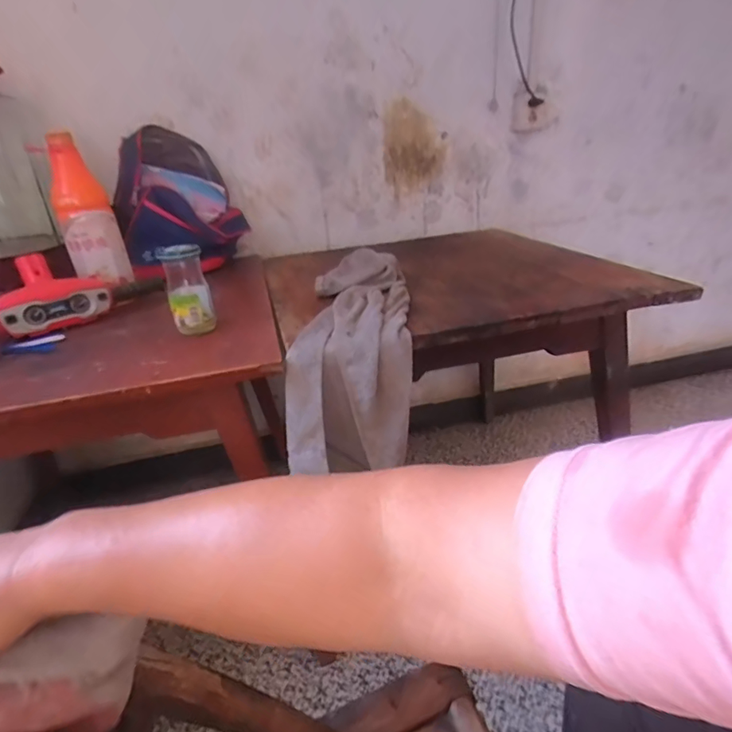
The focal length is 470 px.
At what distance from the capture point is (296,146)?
1.215 m

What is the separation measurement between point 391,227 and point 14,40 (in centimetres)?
89.4

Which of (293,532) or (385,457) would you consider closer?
(293,532)

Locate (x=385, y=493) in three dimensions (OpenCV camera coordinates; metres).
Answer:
(0.009, 0.060, 0.224)

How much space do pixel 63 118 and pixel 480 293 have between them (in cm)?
99.4

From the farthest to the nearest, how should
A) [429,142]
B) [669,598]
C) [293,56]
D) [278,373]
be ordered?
[429,142] > [293,56] > [278,373] > [669,598]

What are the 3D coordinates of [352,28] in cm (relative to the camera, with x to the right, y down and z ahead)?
(-3.4, -87.9, 123.1)

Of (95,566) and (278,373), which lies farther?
(278,373)

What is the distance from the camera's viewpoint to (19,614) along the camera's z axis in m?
0.243

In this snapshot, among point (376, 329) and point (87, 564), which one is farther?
point (376, 329)

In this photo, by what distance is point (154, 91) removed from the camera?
1078 millimetres

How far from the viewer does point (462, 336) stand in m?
0.669

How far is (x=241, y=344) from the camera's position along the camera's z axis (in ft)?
2.222

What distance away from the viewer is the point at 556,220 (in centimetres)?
141.8

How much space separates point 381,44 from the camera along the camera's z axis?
1.227 metres

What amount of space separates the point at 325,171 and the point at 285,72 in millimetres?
240

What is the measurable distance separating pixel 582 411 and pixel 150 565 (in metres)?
1.565

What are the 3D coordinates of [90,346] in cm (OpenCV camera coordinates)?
(-41.6, -2.9, 71.4)

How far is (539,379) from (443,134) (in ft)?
2.761

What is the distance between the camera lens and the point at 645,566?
15.3 cm

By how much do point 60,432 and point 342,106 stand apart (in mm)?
1015

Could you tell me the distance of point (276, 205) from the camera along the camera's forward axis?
1.235 metres

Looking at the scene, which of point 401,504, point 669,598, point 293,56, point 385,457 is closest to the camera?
point 669,598
